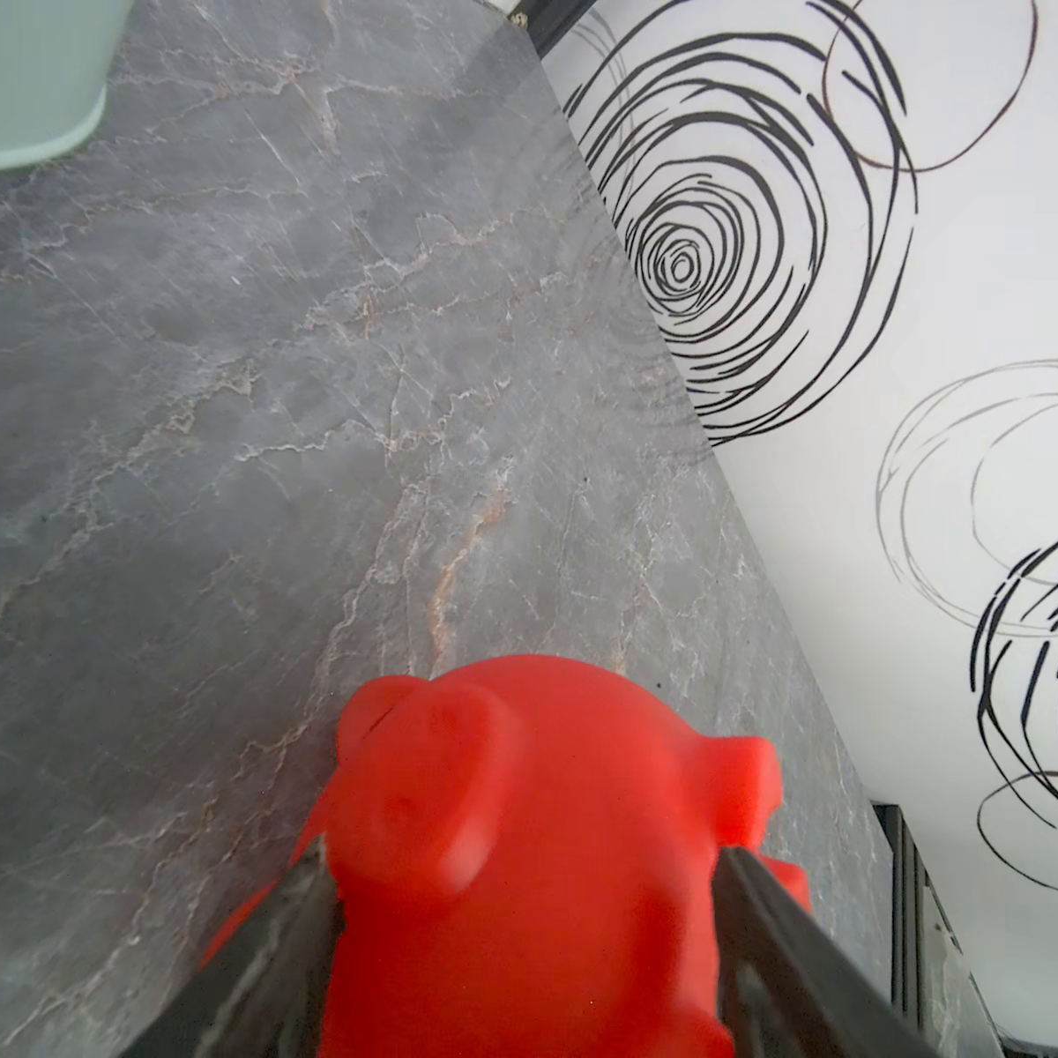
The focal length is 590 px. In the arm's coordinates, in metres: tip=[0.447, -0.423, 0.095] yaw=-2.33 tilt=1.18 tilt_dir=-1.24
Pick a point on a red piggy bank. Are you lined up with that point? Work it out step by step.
Red piggy bank: at (528, 813)
Going straight down, the gripper lands at: (520, 870)
Gap right in the image ≈ 0.001 m
Gap up in the image ≈ 0.008 m
Image right, in the arm's axes = (cos(yaw), sin(yaw)) = (cos(-2.33), sin(-2.33)) = (-0.688, -0.725)
Image up, in the arm's axes = (-sin(yaw), cos(yaw)) = (0.725, -0.688)
Move = gap right × image right + gap up × image up = 0.001 × (-0.688, -0.725) + 0.008 × (0.725, -0.688) = (0.005, -0.006) m
New position = tip + move = (0.447, -0.423) + (0.005, -0.006) = (0.452, -0.429) m
Length of the move = √(0.005² + (-0.006)²) = 0.008 m
Lined up (within 0.02 m)? 0.008 < 0.02, so yes
